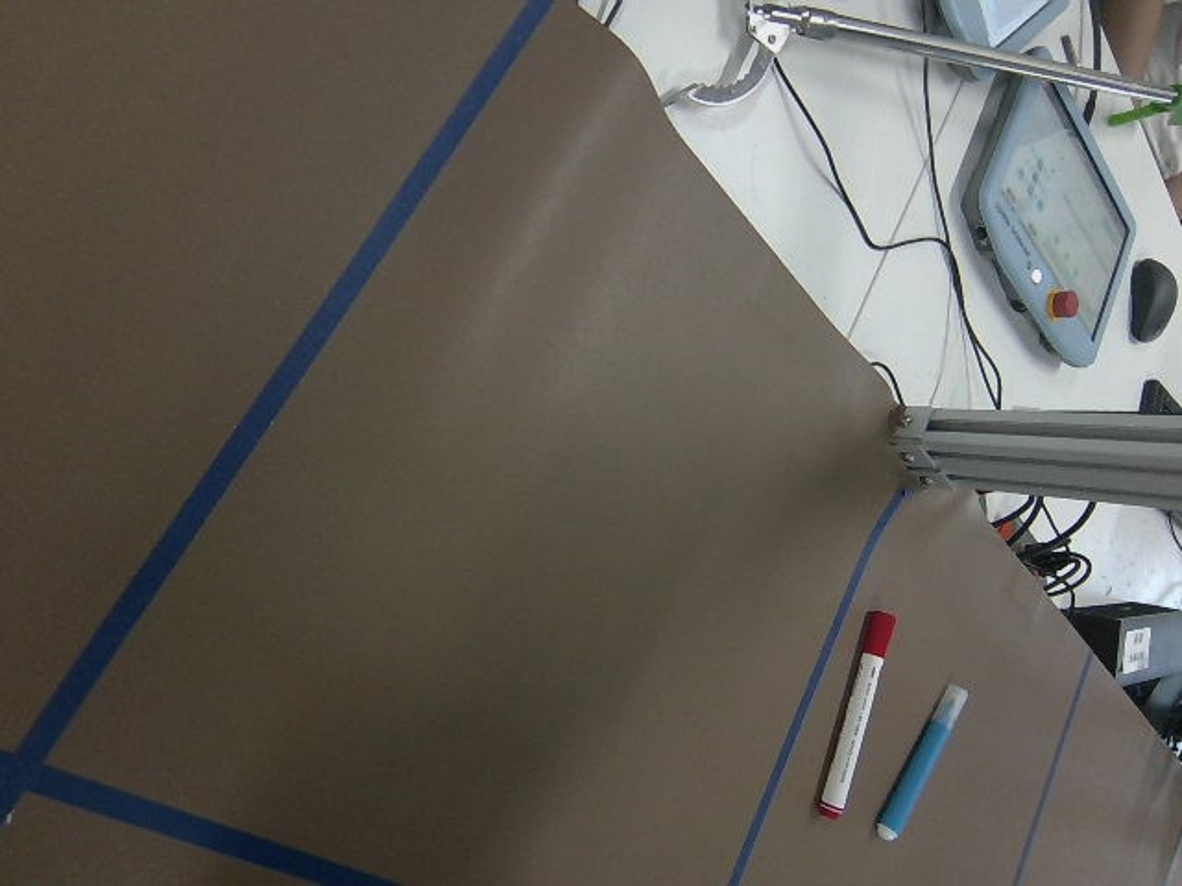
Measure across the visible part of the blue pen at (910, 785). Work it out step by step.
True size: about 13.4 cm
Opposite edges: (884, 839), (960, 687)
Size in the image = sqrt((960 - 884)^2 + (839 - 687)^2) = 170 px
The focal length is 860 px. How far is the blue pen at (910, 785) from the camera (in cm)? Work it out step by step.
Depth = focal length * true size / size in the image = 860 * 13.4 / 170 = 67.8 cm
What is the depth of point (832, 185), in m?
0.723
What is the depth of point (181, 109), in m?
0.316
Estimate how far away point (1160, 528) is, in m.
1.228
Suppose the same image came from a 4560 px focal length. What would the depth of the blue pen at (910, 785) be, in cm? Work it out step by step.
Depth = focal length * true size / size in the image = 4560 * 13.4 / 170 = 359.4 cm
